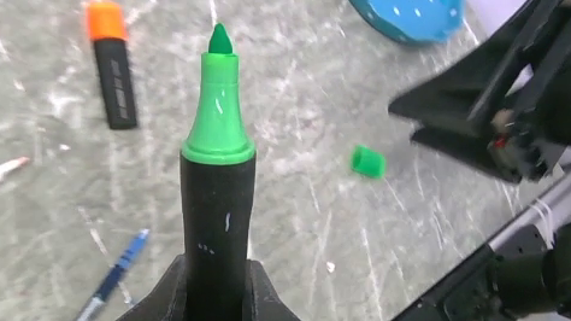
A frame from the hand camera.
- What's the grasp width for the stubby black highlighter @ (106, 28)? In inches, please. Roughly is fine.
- Just about 1 in.
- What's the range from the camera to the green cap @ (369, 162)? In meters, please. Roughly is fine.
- I'd estimate 0.47 m.
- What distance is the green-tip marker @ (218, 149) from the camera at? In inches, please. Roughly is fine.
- Its depth is about 4 in.
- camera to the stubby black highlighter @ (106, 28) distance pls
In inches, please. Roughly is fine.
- About 15 in from the camera.
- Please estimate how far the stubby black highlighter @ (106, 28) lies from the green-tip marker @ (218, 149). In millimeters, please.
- My estimate is 322 mm.
